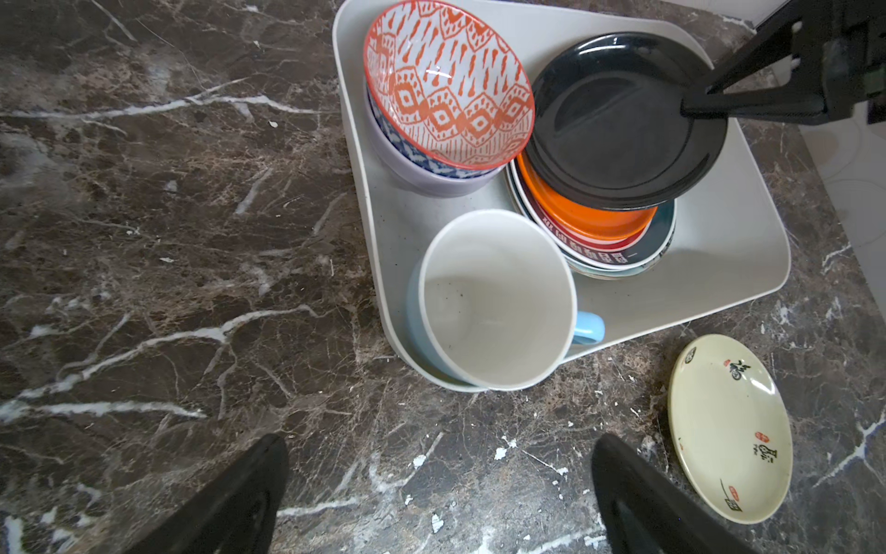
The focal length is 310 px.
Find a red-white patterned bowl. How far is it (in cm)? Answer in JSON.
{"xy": [450, 89], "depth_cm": 24.7}
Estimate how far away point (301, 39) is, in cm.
27.3
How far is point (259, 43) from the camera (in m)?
0.260
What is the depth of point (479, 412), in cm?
24.1
